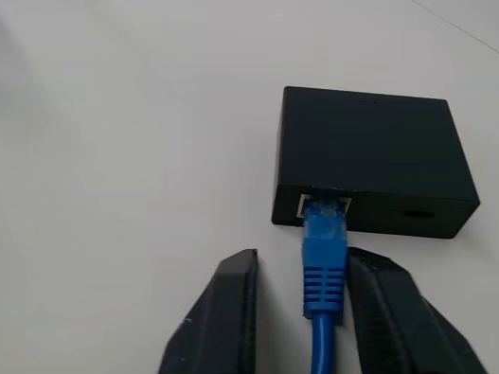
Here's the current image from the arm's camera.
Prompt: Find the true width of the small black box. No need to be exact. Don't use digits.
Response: five centimetres

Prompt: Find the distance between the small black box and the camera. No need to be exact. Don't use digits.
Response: eleven centimetres

